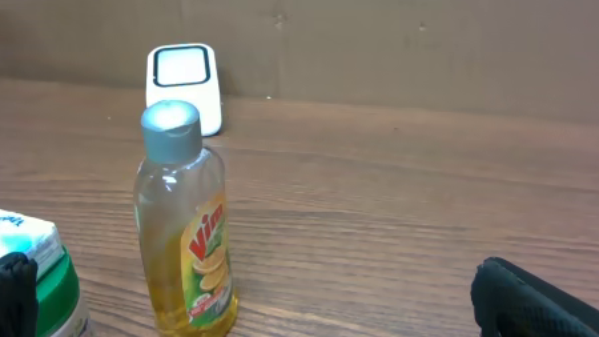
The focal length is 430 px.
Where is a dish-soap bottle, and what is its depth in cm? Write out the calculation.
Location: (181, 203)
Opposite edges: (138, 232), (227, 224)
Size in pixels = √((227 - 138)² + (232 - 224)²) = 89 px
True size ≈ 5.1 cm
Depth = focal length · true size / size in pixels = 430 · 5.1 / 89 = 24.6 cm
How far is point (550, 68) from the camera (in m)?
0.54
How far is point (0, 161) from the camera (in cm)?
50.9
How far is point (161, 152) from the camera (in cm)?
22.9
